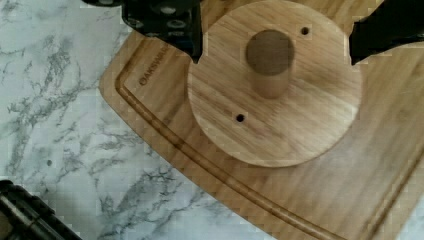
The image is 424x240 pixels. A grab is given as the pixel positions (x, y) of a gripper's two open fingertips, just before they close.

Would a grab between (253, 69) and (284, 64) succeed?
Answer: No

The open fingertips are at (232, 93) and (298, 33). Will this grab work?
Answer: Yes

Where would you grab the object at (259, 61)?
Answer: [[232, 66], [307, 70]]

